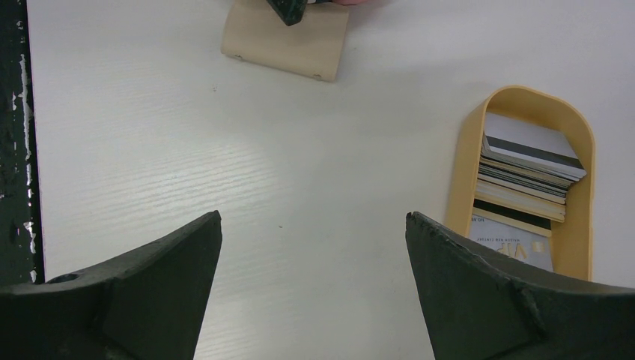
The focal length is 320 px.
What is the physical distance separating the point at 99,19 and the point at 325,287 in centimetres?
30.8

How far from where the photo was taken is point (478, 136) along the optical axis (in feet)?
0.847

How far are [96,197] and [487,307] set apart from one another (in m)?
0.272

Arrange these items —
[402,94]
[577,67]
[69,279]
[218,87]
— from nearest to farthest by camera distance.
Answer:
[69,279] < [218,87] < [402,94] < [577,67]

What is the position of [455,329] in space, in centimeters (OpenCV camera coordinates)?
(4.2, 4.5, 9.7)

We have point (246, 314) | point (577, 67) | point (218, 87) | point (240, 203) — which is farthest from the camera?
point (577, 67)

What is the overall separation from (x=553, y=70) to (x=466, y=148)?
16.5 centimetres

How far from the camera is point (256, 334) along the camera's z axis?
0.238m

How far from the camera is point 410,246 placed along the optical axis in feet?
0.466

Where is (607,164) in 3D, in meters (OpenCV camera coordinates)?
(0.287, -0.016, 0.316)

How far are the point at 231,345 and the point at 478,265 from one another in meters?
0.206

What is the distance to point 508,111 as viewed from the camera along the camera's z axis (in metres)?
0.296

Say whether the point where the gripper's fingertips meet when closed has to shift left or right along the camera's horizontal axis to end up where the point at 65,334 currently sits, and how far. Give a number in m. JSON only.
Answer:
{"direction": "left", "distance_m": 0.043}

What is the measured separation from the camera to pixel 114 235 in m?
0.243

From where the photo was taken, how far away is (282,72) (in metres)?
0.298

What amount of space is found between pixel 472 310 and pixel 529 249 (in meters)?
0.228

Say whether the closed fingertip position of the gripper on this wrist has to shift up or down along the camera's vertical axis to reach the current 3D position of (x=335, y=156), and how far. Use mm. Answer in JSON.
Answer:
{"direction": "up", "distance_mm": 38}

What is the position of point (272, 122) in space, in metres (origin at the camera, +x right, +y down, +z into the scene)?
(-0.038, -0.051, 0.284)

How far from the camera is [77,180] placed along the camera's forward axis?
0.251 meters

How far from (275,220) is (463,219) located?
145mm

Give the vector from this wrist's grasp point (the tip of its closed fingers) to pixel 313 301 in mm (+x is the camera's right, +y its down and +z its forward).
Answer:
(0, 76, 99)

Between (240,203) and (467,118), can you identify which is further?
(467,118)

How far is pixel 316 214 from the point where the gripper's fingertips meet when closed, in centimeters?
11.8

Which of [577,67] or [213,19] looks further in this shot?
[577,67]

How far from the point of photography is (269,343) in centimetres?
23.7

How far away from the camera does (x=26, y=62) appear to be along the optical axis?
270 millimetres

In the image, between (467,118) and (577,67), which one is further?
(577,67)
